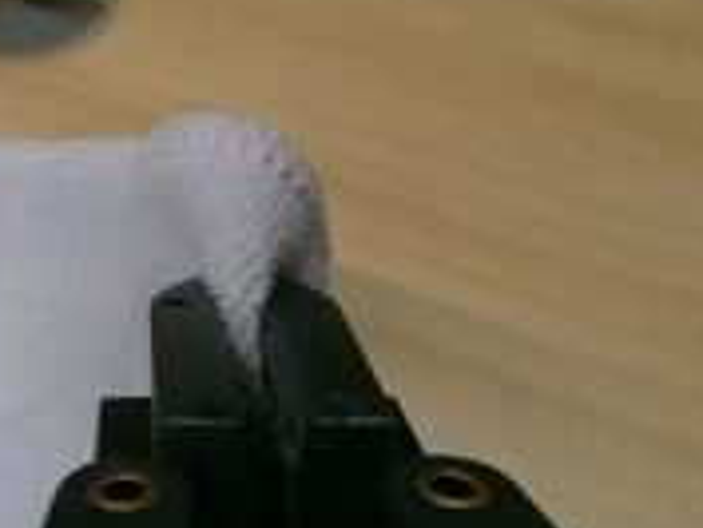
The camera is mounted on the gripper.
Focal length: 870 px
How distant is point (331, 359) from point (430, 212)? [mm] Reply in plain English.

The straight-line distance between point (430, 212) and point (331, 359) is 119 mm.

How distant is point (442, 73) from point (534, 45)? [mm] Reply in plain English.

The straight-line distance between point (534, 45) and point (442, 73) is 25 mm.

How distant is point (180, 77) from point (319, 490)? [mm] Reply in plain English.

The straight-line distance between point (319, 490) and point (180, 77) is 163 mm.

i need the depth for point (430, 212)
[mm] Reply in plain English.

Measured from the camera, point (430, 212) is 202 mm away.

